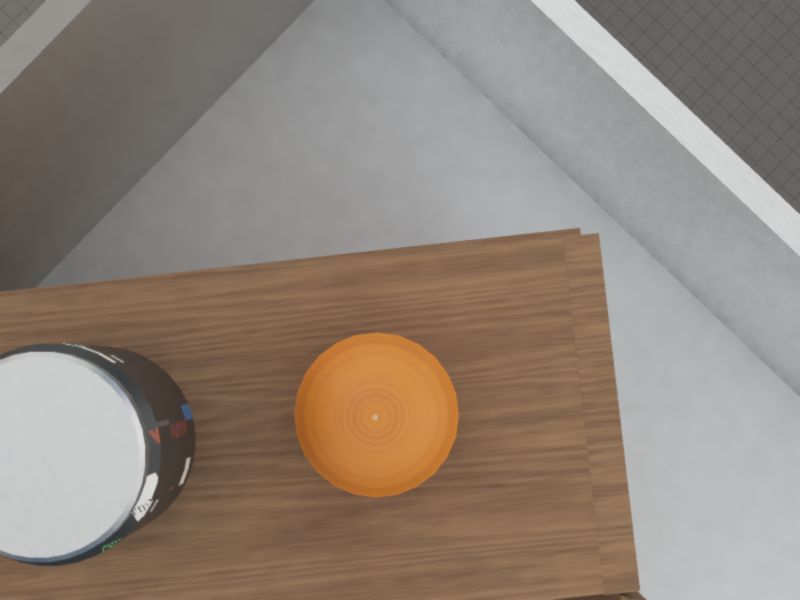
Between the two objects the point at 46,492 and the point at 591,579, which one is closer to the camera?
the point at 46,492

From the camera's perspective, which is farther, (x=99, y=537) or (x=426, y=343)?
(x=426, y=343)

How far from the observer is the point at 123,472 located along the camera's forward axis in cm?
66.9

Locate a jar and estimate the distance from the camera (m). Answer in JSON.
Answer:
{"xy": [86, 449], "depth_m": 0.669}

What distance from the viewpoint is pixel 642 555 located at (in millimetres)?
1574

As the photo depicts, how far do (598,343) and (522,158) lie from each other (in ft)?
2.587

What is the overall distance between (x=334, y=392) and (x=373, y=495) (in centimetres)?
5.4

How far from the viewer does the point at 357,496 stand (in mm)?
812

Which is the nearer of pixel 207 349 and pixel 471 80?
pixel 207 349

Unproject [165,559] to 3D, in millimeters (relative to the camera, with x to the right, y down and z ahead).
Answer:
(-111, 123, 811)

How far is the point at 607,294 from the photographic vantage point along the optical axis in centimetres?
158.4

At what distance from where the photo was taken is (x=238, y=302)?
2.677 feet

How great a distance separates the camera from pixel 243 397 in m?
0.814

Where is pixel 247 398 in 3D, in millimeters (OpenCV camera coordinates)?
(-73, 47, 814)

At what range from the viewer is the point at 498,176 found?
158.8cm

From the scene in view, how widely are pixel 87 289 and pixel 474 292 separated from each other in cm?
18.5

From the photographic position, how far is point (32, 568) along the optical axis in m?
0.811

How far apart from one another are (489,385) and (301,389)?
9.8cm
